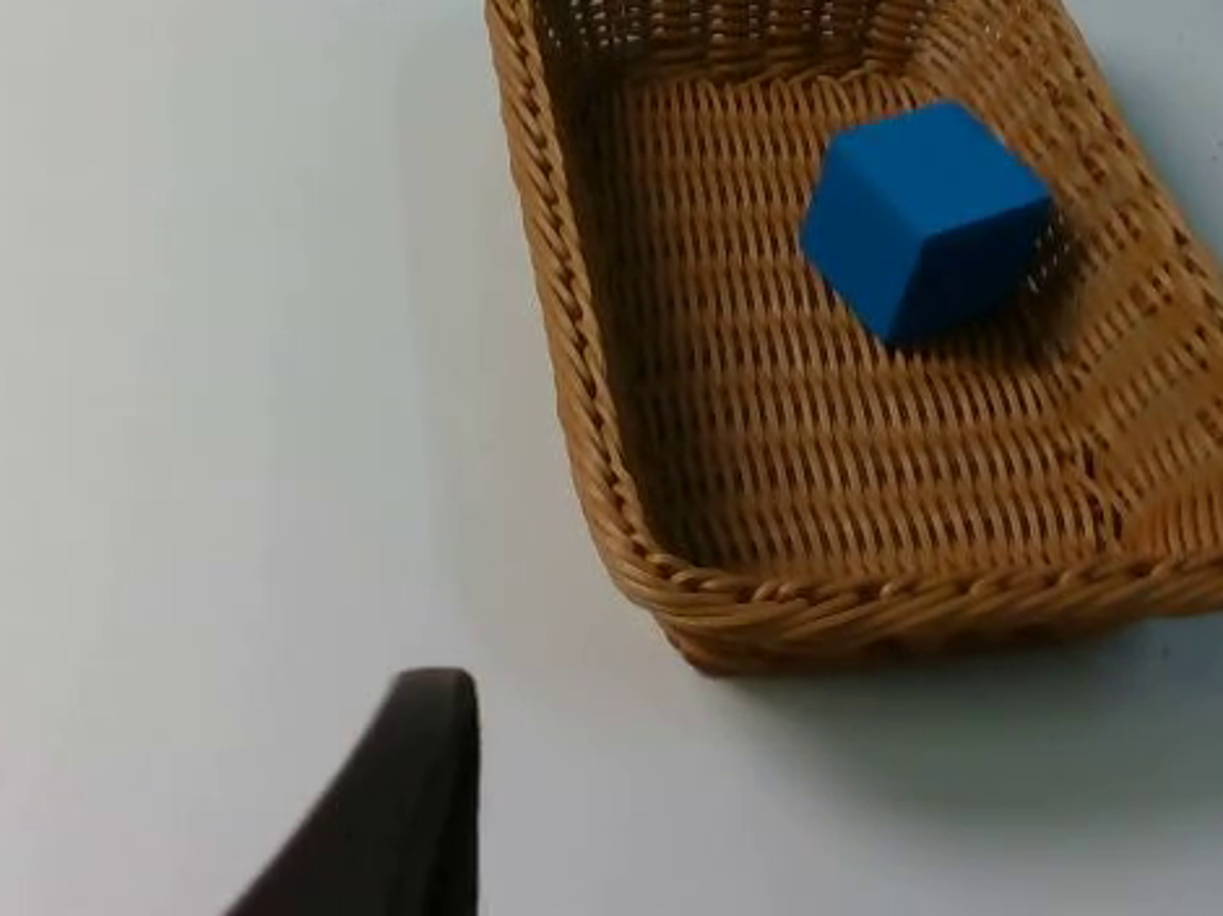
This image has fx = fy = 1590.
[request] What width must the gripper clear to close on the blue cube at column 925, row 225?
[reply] 7.9 centimeters
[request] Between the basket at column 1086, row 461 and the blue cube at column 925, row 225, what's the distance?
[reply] 9.1 centimeters
